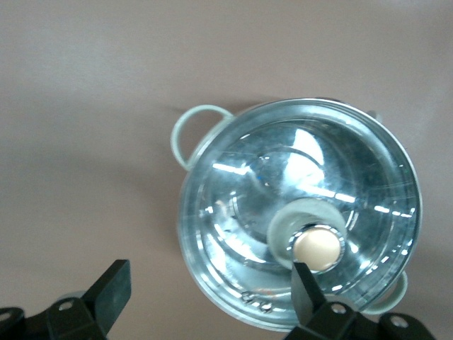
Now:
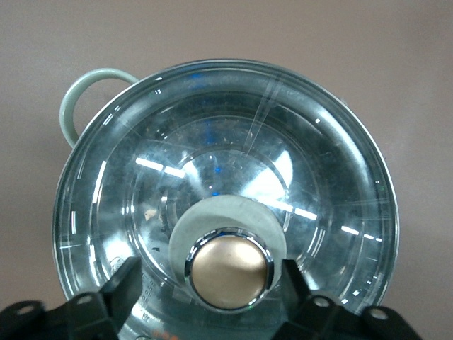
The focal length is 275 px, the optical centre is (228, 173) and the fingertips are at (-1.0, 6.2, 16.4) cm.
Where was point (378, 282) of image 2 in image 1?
[402, 250]
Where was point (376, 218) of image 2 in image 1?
[403, 197]
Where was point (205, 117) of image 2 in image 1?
[263, 130]
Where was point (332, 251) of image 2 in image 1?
[367, 226]
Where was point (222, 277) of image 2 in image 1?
[314, 253]
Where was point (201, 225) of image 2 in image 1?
[292, 221]
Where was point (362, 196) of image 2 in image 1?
[391, 181]
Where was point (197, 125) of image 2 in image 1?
[256, 136]
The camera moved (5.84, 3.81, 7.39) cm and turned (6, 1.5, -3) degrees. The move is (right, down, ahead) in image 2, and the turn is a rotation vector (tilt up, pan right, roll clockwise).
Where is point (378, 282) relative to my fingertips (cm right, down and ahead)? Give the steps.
In image 1: (402, 250)
Lens distortion: small, but the point shifts too little to triangulate reliably
Estimated depth ~ 18.8 cm
Right of the camera ~ 10.3 cm
Down from the camera ~ 7.6 cm
Offset = (right, down, depth) - fingertips = (10.3, 7.6, 18.8) - (-1.0, 6.2, 16.4) = (11.3, 1.4, 2.4) cm
If I closed now, would that point be between the fingertips? no
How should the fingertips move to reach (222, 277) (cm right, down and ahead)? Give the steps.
In image 1: (314, 253)
Lens distortion: small
With the camera's turn undone = (314, 253) rotated by (-6, -1.5, 3) degrees = (304, 289)
Shift in x = 304 - 222 = 82 px
Pixels from centre = 304 - 228 = 76 px
Depth = (focal length * move right - pixels from centre * move ahead) / shift = (275 * 5.84 - 76 * 7.39) / 82 = (1606 - 561.64) / 82 = 1044.36 / 82 = 12.7 cm
Right of the camera = (x - centre x) * depth / focal length = (222 - 228) * 12.7 / 275 = -0.3 cm
Down from the camera = (y - centre y) * depth / focal length = (277 - 173) * 12.7 / 275 = 4.8 cm
Offset = (right, down, depth) - fingertips = (-0.3, 4.8, 12.7) - (-1.0, 6.2, 16.4) = (0.7, -1.4, -3.7) cm
If I closed now, would that point be between the fingertips? maybe
